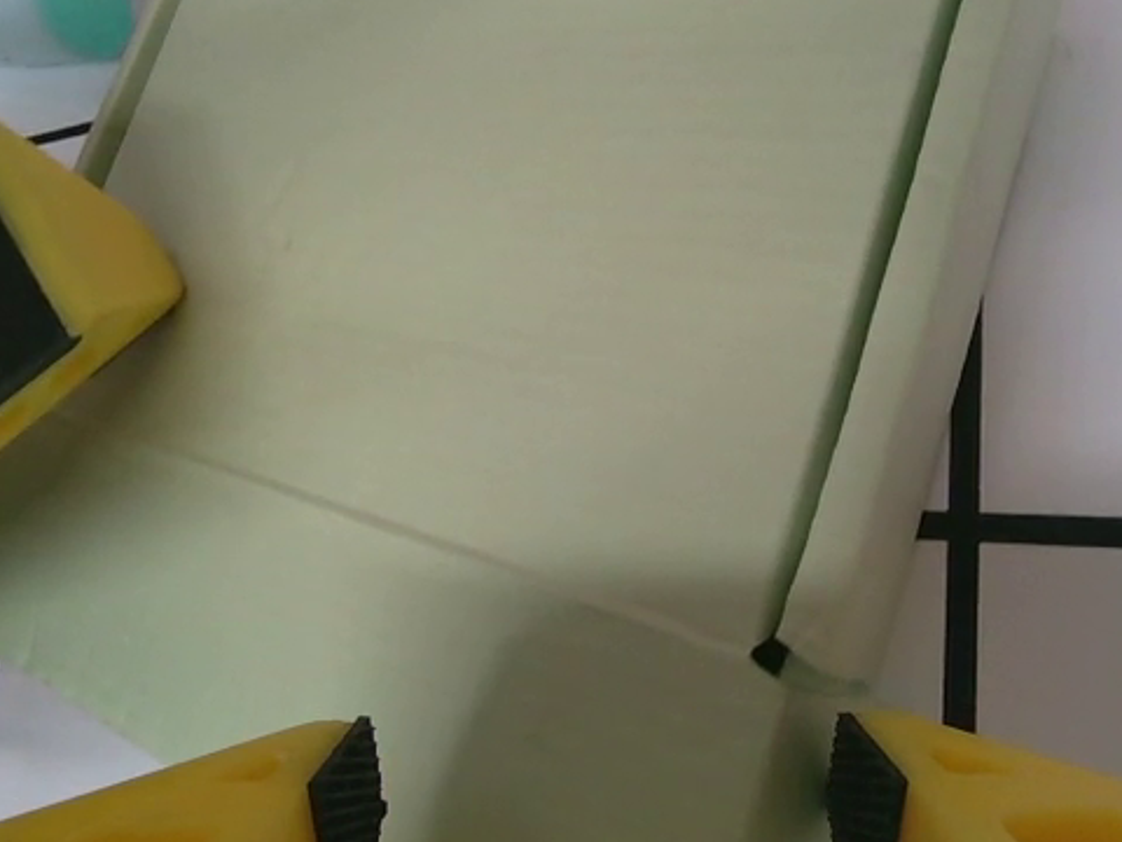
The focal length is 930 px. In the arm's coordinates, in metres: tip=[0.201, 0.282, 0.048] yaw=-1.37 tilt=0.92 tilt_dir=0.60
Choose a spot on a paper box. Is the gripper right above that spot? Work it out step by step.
Paper box: at (571, 183)
Going straight down, the gripper lands at: (620, 767)
Gap right in the image ≈ -0.002 m
Gap up in the image ≈ 0.070 m
Image right, in the arm's axes = (cos(yaw), sin(yaw)) = (cos(-1.37), sin(-1.37)) = (0.199, -0.980)
Image up, in the arm's axes = (-sin(yaw), cos(yaw)) = (0.980, 0.199)
Move = gap right × image right + gap up × image up = -0.002 × (0.199, -0.980) + 0.070 × (0.980, 0.199) = (0.068, 0.016) m
New position = tip + move = (0.201, 0.282) + (0.068, 0.016) = (0.269, 0.298) m
Length of the move = √(0.068² + 0.016²) = 0.070 m
Lined up (within 0.02 m)? 0.070 ≥ 0.02, so no
